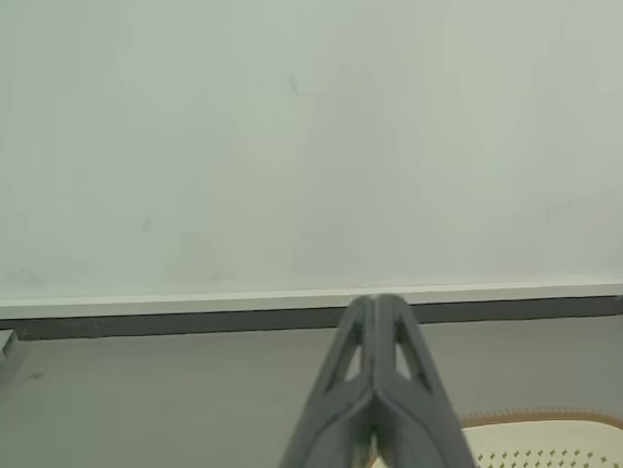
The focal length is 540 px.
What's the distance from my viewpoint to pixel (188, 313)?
Roughly 78 cm from the viewpoint.

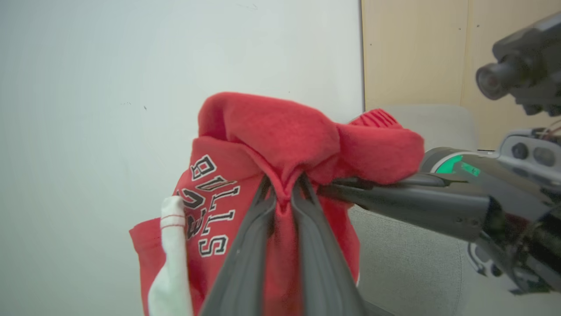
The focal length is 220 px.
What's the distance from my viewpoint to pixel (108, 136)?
Roughly 44 cm from the viewpoint.

